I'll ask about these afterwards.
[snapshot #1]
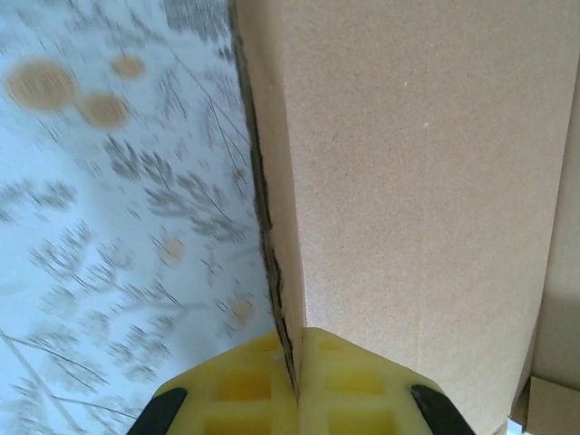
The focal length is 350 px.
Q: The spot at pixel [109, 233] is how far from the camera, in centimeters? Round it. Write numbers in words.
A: Twenty-one centimetres
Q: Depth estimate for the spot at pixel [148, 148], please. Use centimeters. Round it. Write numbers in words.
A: Twenty-four centimetres
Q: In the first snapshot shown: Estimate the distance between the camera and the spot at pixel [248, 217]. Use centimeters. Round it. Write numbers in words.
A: Twenty-four centimetres
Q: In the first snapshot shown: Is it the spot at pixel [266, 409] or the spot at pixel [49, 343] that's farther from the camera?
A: The spot at pixel [49, 343]
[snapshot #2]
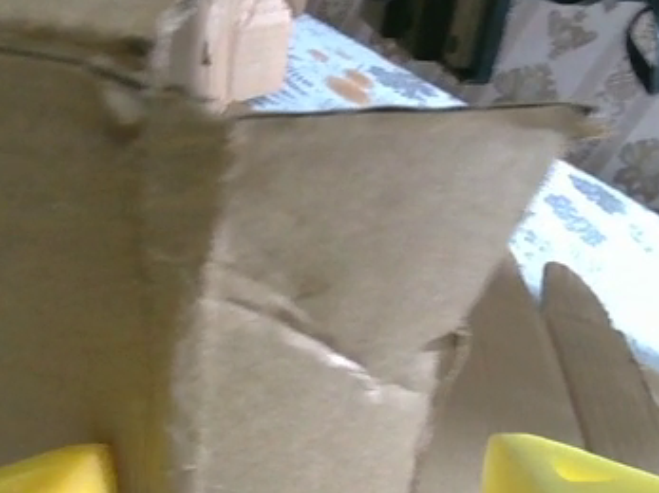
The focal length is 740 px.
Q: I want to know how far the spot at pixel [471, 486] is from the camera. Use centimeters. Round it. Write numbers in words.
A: Twenty-nine centimetres
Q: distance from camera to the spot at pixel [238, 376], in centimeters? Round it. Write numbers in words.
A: Nine centimetres
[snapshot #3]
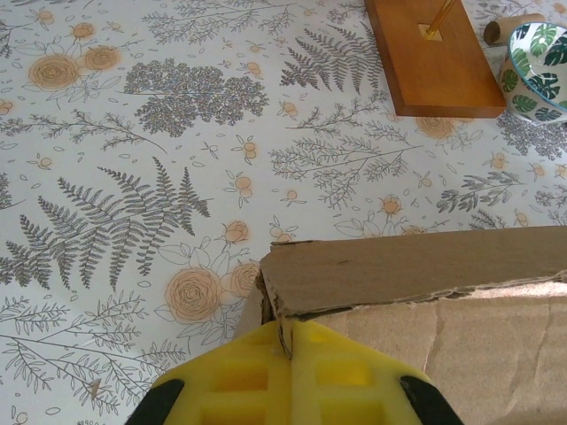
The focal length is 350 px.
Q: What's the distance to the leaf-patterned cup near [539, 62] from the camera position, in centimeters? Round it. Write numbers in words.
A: Thirty-nine centimetres
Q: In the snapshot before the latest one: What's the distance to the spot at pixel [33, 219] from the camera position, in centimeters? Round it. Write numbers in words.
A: Eight centimetres
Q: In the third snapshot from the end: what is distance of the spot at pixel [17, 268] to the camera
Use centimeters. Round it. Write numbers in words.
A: Nineteen centimetres
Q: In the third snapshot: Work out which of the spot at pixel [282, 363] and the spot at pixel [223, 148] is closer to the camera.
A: The spot at pixel [282, 363]
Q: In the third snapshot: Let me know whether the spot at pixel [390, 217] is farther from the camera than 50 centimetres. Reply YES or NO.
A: NO
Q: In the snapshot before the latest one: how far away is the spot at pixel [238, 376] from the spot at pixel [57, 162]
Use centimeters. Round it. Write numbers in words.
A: Three centimetres
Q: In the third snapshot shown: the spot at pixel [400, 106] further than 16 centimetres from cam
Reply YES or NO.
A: YES
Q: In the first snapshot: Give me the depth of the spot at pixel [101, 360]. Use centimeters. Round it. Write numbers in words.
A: Nineteen centimetres
